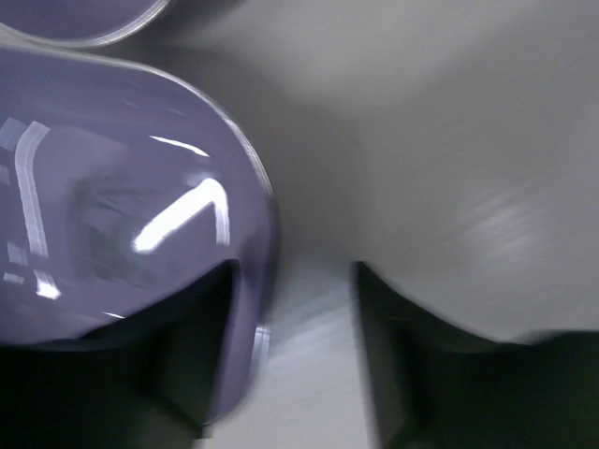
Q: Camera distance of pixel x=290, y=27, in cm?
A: 12.5cm
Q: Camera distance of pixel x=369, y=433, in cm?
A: 17.7cm
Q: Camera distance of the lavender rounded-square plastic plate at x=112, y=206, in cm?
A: 15.5cm
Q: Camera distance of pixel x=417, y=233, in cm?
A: 14.1cm
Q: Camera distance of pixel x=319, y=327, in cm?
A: 16.1cm
